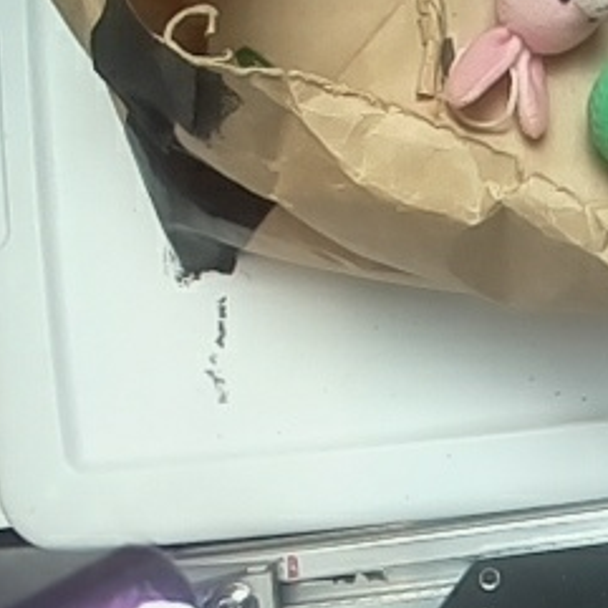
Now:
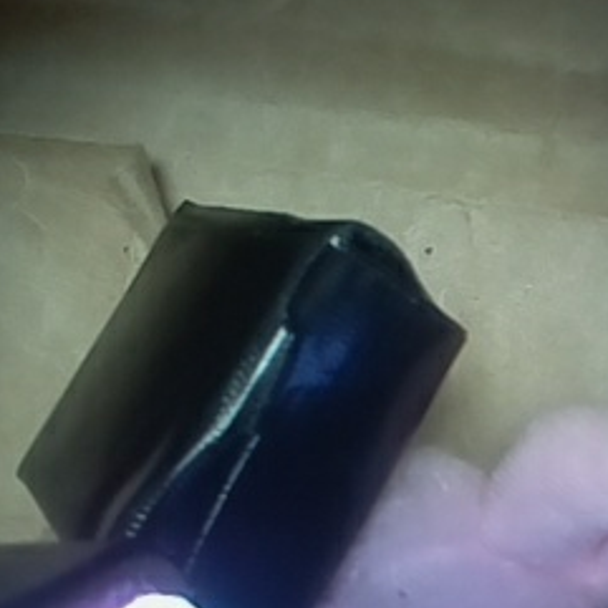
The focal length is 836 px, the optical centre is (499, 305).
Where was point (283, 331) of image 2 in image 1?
out of view
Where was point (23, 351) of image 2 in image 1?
out of view
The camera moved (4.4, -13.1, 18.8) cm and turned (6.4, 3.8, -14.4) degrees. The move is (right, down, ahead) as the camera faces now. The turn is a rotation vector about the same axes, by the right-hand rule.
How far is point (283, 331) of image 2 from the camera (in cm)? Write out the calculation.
Same point in image 1: out of view, so can't triangulate
Depth by eye ≈ 8.3 cm
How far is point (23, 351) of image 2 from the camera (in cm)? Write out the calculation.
Same point in image 1: out of view, so can't triangulate
Depth by eye ≈ 12.3 cm
